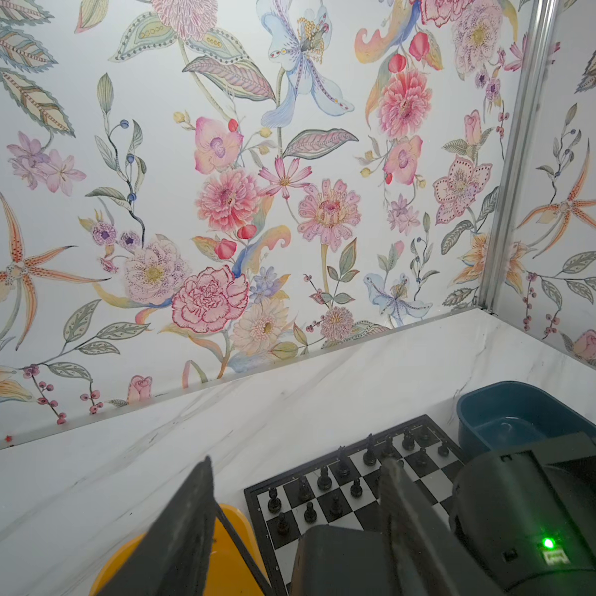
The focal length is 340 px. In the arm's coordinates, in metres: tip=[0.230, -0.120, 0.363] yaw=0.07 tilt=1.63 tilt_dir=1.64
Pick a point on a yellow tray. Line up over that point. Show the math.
Yellow tray: pixel (228, 561)
Spot straight below the gripper: below the picture
Offset right in the picture: about -0.094 m
Offset up in the picture: about 0.180 m
Picture right, in the arm's axes = (cos(yaw), sin(yaw)) = (cos(0.07), sin(0.07)) = (0.998, 0.070)
Picture up, in the arm's axes = (-sin(yaw), cos(yaw)) = (-0.070, 0.998)
Move = offset right * picture right + offset up * picture up = -0.094 * (0.998, 0.070) + 0.180 * (-0.070, 0.998) = (-0.106, 0.173) m
Goal = tip + move = (0.230, -0.120) + (-0.106, 0.173) = (0.124, 0.053) m
Length of the move = sqrt((-0.106)^2 + 0.173^2) = 0.203 m
Already lined up (within 0.02 m)? 0.203 >= 0.02, so no
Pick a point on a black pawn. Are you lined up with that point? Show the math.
Black pawn: pixel (324, 483)
Spot straight below the gripper: below the picture
Offset right in the picture: about 0.027 m
Offset up in the picture: about 0.256 m
Picture right, in the arm's axes = (cos(yaw), sin(yaw)) = (cos(0.07), sin(0.07)) = (0.998, 0.070)
Picture up, in the arm's axes = (-sin(yaw), cos(yaw)) = (-0.070, 0.998)
Move = offset right * picture right + offset up * picture up = 0.027 * (0.998, 0.070) + 0.256 * (-0.070, 0.998) = (0.009, 0.257) m
Goal = tip + move = (0.230, -0.120) + (0.009, 0.257) = (0.239, 0.137) m
Length of the move = sqrt(0.009^2 + 0.257^2) = 0.257 m
Lined up (within 0.02 m)? 0.257 >= 0.02, so no
